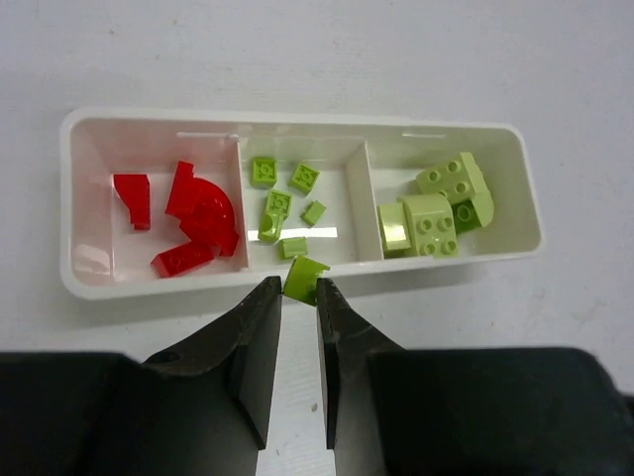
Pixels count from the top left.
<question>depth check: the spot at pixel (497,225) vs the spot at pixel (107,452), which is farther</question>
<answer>the spot at pixel (497,225)</answer>
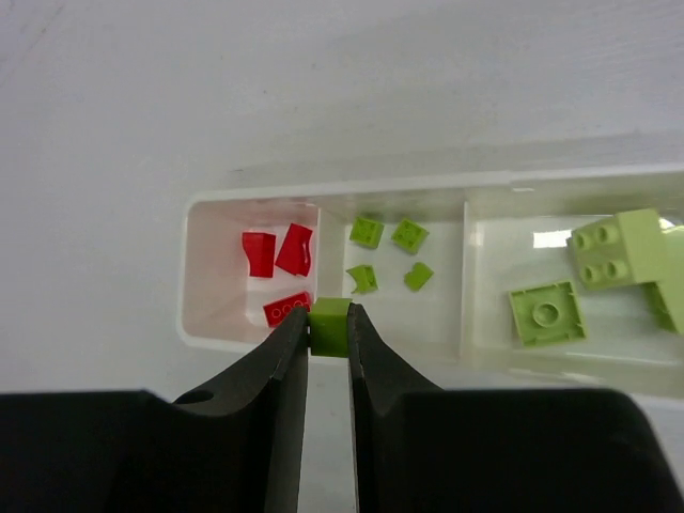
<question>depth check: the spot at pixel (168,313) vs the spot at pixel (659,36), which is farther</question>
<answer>the spot at pixel (168,313)</answer>
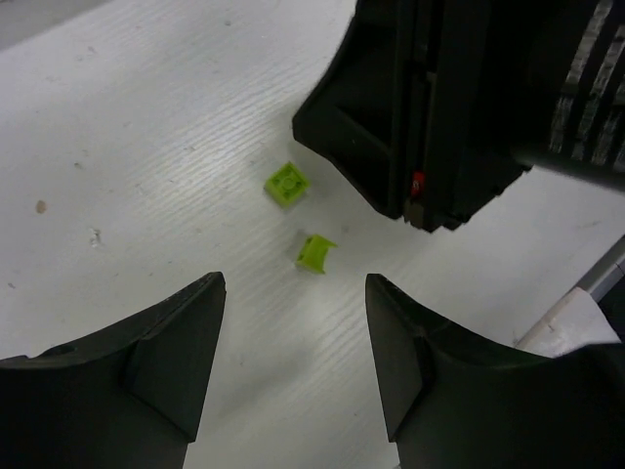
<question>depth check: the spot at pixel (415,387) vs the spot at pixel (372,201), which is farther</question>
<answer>the spot at pixel (372,201)</answer>
